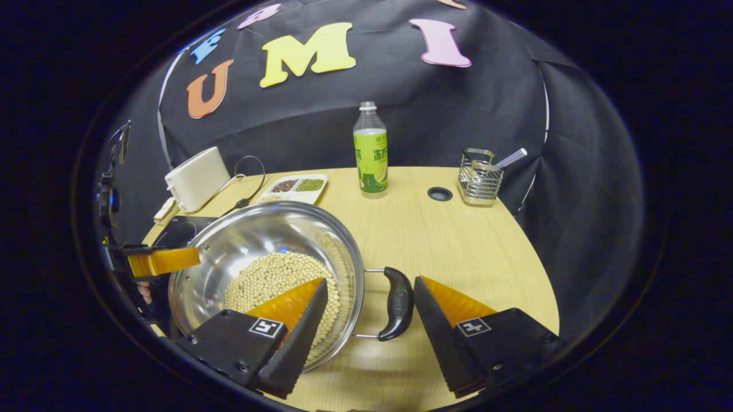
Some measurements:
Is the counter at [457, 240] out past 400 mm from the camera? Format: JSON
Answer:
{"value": false}
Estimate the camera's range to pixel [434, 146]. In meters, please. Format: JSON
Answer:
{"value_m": 0.569}
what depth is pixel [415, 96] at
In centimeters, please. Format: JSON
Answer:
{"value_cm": 46.2}
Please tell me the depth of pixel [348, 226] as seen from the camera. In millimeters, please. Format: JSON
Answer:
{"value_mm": 316}
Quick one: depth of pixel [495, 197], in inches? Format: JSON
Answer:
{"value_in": 12.0}
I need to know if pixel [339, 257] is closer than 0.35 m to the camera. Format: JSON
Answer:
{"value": true}
